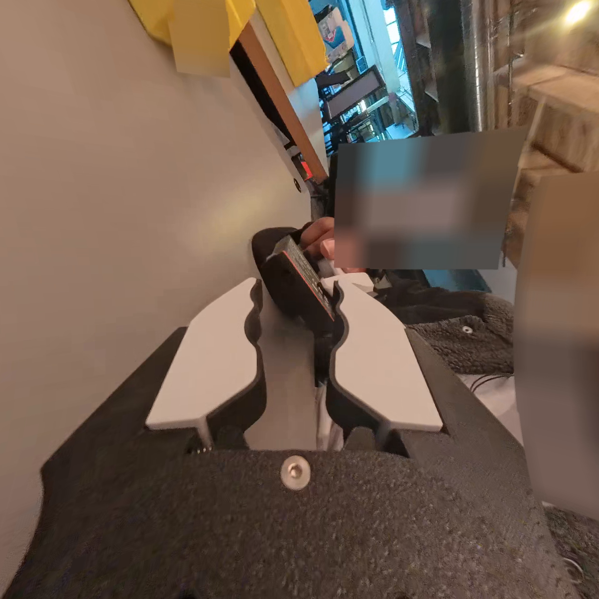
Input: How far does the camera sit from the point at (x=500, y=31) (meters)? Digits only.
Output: 3.62
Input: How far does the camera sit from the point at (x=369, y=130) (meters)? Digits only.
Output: 4.84
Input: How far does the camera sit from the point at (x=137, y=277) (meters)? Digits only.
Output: 0.17
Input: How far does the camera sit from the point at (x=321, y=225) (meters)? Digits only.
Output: 0.25
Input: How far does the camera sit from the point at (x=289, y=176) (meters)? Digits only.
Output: 0.56
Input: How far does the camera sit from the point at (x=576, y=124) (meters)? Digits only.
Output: 3.25
